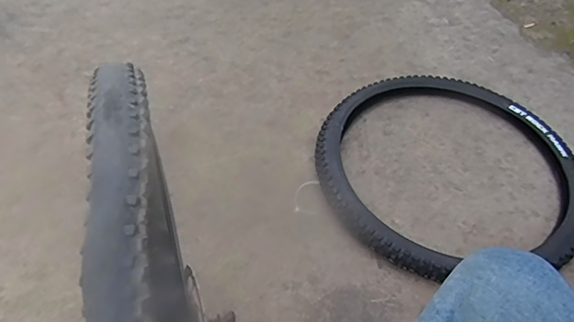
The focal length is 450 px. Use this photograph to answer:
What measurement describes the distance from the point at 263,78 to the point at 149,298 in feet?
3.967

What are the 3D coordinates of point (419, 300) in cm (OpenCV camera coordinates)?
(28.0, 29.4, 95.6)

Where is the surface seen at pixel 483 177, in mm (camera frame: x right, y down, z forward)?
(522, 44, 1195)

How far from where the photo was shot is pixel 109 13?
167.5 centimetres

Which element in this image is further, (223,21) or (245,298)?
(223,21)

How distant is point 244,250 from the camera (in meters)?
1.007

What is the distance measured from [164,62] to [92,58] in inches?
9.55

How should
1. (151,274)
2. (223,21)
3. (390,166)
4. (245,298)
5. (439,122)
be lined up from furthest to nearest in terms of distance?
(223,21) > (439,122) > (390,166) > (245,298) > (151,274)

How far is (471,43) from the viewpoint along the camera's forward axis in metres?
1.596

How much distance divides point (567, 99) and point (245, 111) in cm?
100.1

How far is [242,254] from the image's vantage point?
3.287ft

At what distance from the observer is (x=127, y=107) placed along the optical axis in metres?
0.372

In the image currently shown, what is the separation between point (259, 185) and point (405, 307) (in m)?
0.440

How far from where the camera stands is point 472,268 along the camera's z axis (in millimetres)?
461

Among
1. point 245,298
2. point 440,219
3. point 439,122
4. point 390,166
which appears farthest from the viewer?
point 439,122

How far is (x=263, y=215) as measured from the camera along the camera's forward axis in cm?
107.0

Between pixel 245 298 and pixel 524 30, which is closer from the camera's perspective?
pixel 245 298

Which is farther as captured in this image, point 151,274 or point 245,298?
point 245,298

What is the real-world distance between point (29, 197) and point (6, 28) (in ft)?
2.716

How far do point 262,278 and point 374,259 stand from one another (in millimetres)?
253

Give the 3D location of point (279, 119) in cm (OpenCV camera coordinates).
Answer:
(-2.0, -12.2, 132.0)

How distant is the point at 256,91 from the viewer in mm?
1407

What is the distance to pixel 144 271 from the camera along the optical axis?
30.5 centimetres
